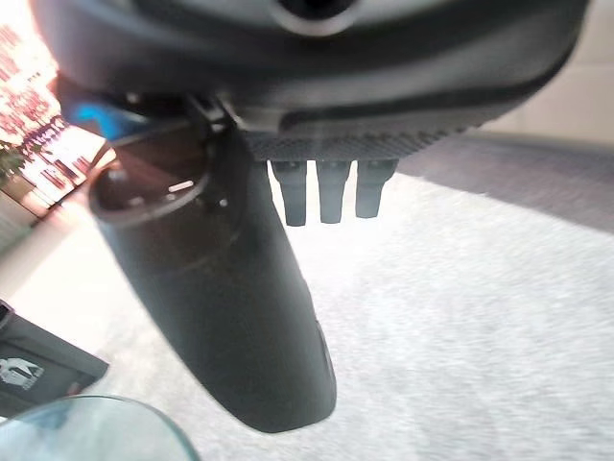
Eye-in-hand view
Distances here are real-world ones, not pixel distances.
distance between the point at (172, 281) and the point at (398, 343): 51.4 centimetres.
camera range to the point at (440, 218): 65.8 centimetres.
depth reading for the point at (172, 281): 5.9 centimetres.
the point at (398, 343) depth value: 50.6 centimetres.
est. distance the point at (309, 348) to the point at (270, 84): 6.8 centimetres.
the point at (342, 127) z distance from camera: 6.3 centimetres.
